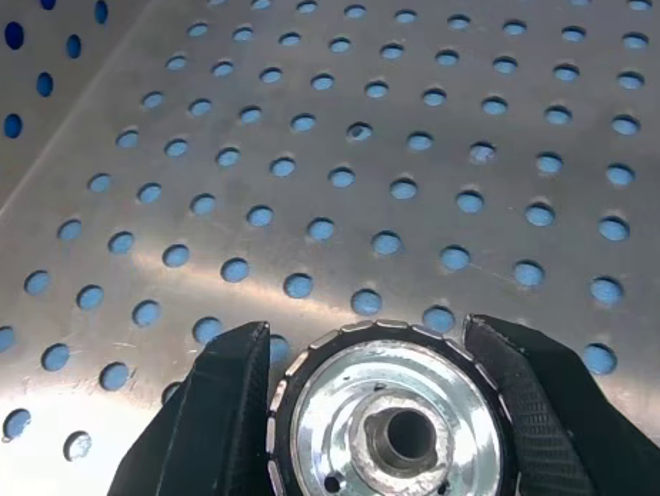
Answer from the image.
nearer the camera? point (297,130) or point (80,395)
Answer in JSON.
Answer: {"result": "point (80,395)"}
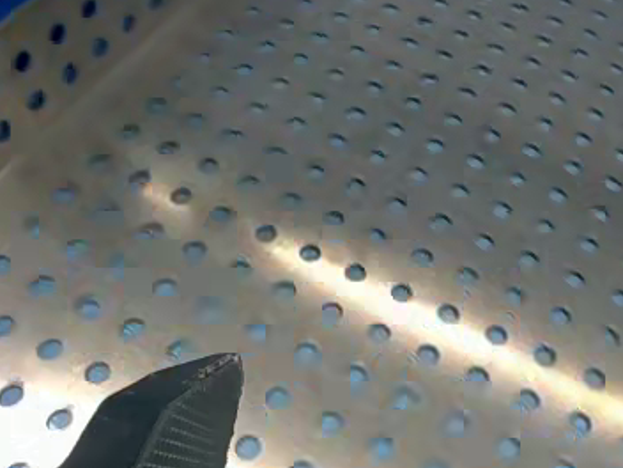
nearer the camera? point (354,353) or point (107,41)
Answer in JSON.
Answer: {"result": "point (354,353)"}
